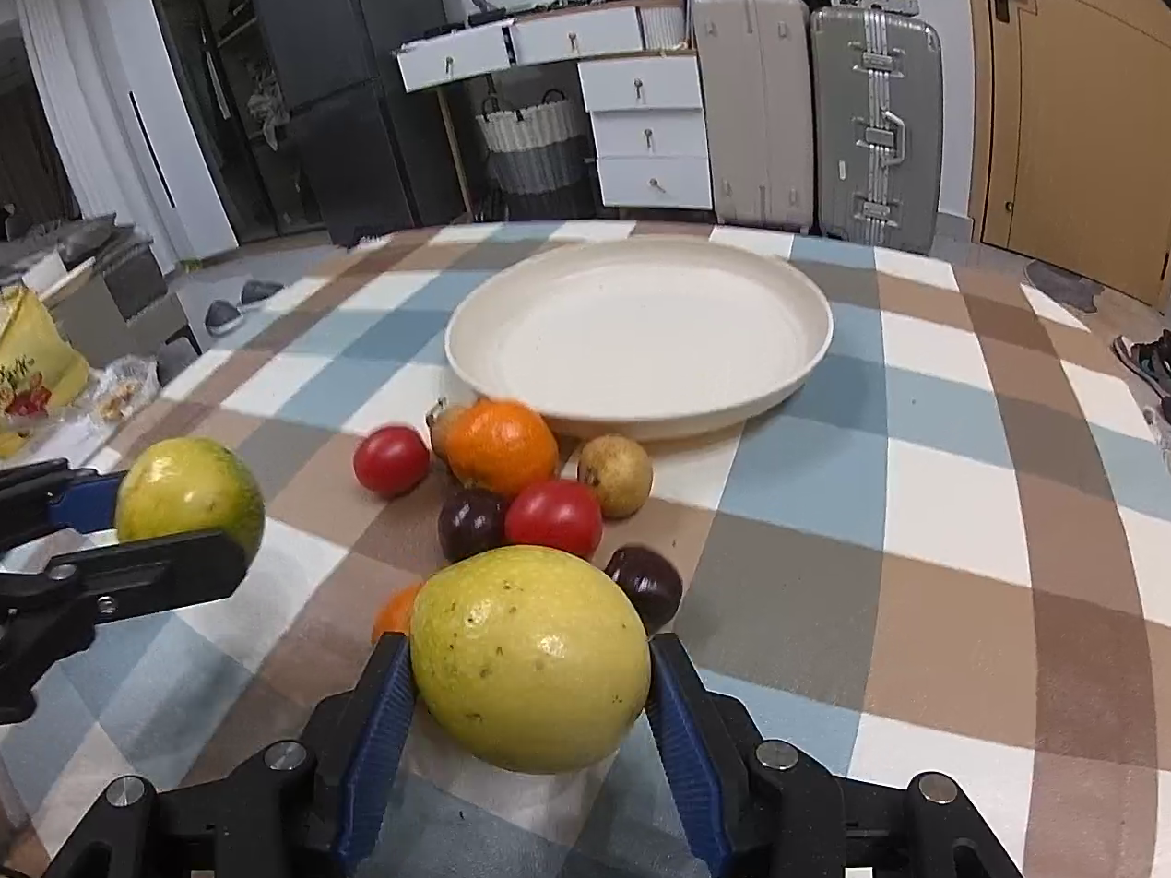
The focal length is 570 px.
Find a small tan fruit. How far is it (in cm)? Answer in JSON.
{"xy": [617, 466], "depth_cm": 19.4}
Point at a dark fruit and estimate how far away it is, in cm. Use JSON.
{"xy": [647, 578], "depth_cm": 16.4}
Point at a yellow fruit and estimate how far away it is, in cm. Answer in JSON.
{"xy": [529, 653], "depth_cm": 9.5}
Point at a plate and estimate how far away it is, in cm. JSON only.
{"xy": [652, 337], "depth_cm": 28.8}
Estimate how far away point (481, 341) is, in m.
0.302
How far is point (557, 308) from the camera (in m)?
0.329
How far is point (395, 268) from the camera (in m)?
0.455
